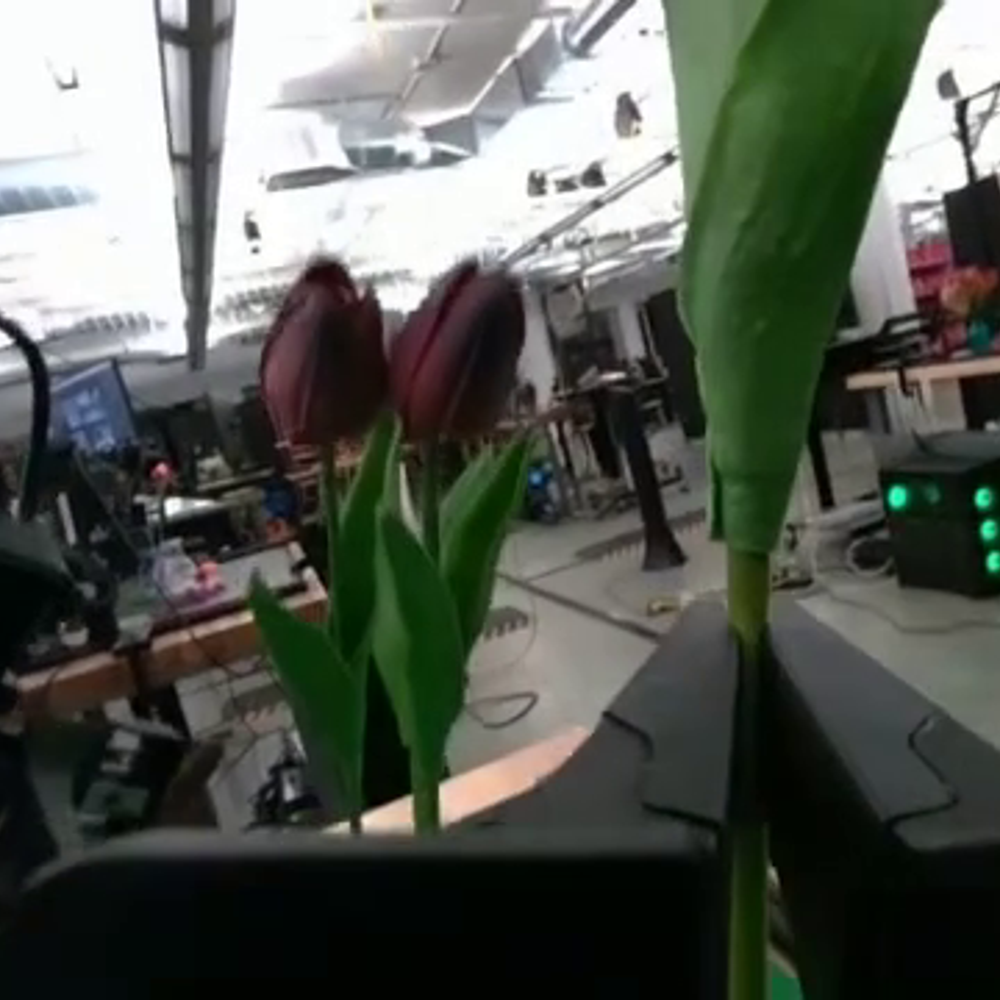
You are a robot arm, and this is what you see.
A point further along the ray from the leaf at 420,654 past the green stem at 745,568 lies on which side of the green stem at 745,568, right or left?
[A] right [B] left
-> A
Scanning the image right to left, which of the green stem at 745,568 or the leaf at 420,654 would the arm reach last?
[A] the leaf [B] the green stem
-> A
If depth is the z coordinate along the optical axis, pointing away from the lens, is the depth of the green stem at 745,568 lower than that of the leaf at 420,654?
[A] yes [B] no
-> A
